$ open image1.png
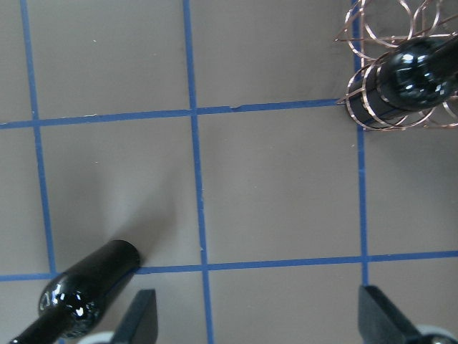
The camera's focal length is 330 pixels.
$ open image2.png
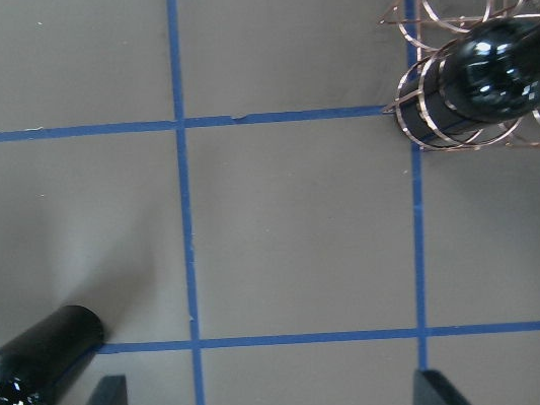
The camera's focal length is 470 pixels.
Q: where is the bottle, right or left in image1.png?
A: Left.
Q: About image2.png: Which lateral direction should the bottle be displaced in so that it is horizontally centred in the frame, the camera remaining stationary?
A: Right.
